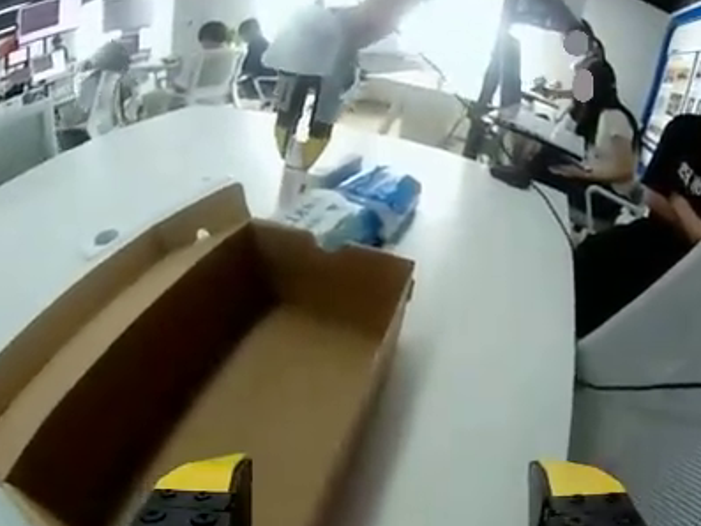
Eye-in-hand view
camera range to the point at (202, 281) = 27.5 cm
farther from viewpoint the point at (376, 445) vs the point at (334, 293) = the point at (334, 293)
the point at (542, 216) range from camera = 65.1 cm
